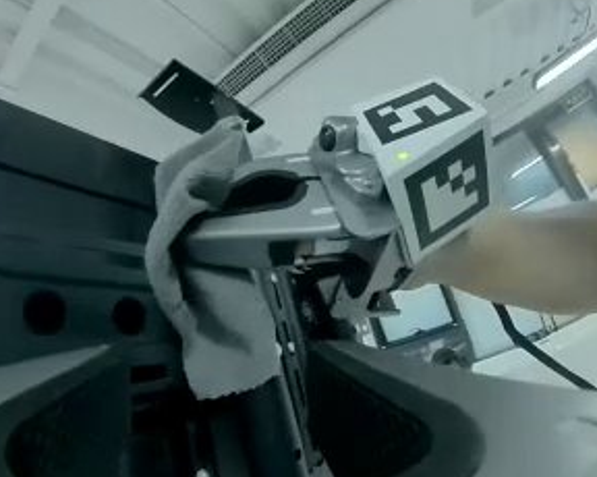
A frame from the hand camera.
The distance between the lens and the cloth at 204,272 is 7.5 inches.
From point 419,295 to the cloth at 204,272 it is 154.3 inches.
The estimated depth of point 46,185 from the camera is 10.6 inches.
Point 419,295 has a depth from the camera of 147.8 inches.
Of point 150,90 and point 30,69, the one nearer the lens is point 150,90.
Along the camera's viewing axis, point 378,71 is 69.5 inches out.
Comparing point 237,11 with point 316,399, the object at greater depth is point 237,11.
